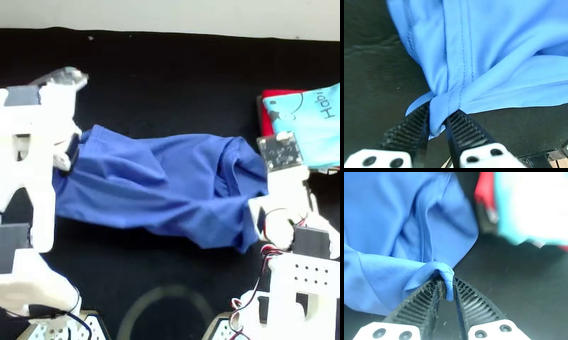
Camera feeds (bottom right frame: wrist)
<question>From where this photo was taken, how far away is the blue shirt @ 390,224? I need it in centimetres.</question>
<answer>About 18.8 cm.</answer>
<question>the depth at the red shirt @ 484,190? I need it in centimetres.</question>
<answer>About 18.0 cm.</answer>
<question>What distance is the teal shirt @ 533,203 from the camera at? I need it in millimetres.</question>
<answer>About 164 mm.</answer>
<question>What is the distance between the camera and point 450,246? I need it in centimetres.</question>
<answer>About 21.7 cm.</answer>
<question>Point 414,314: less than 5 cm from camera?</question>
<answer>No.</answer>
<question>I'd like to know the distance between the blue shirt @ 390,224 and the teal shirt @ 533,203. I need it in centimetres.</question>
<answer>About 16.2 cm.</answer>
